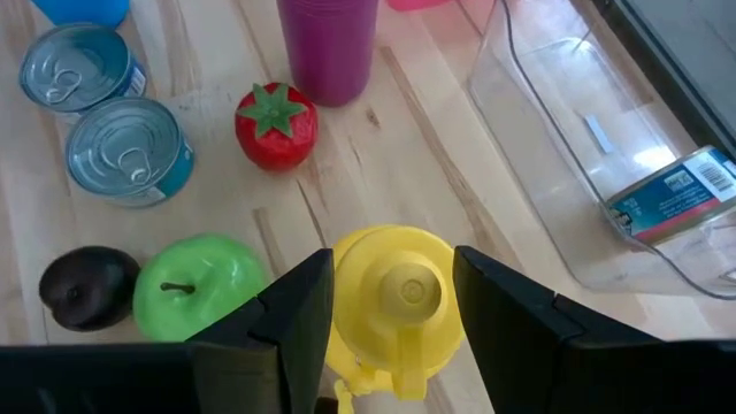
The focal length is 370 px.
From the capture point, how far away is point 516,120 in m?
0.350

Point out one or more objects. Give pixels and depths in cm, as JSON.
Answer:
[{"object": "yellow bottle", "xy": [396, 296], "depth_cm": 11.0}, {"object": "green apple", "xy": [189, 301], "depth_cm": 21.8}, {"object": "dark plum", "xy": [85, 286], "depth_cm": 23.8}]

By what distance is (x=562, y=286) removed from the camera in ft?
0.997

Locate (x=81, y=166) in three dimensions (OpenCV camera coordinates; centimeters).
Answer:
(-21.3, -2.8, 27.6)

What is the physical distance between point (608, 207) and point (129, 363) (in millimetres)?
330

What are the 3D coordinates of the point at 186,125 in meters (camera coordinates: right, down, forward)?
(-0.158, -0.069, 0.329)

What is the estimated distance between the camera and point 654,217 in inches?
10.21

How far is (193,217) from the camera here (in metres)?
0.304

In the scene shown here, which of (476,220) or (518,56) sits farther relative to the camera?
(518,56)

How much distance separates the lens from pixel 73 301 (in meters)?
0.235

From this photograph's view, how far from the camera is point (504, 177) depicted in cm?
33.1

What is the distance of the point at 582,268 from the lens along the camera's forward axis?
0.309 metres

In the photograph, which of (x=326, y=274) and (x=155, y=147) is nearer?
(x=326, y=274)

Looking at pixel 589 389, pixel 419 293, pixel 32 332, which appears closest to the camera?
pixel 589 389

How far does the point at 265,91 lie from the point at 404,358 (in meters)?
0.225

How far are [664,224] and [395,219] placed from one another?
0.626ft

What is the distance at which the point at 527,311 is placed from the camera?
7.0 centimetres

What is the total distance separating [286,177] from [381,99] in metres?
0.114
